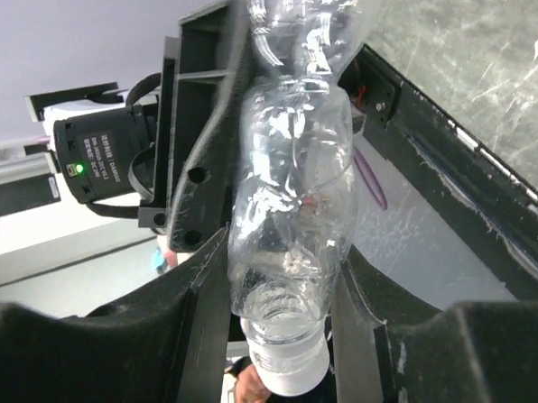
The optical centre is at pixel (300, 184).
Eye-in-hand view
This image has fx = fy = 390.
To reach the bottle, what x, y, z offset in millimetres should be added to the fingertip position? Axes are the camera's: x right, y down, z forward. (9, -68, -42)
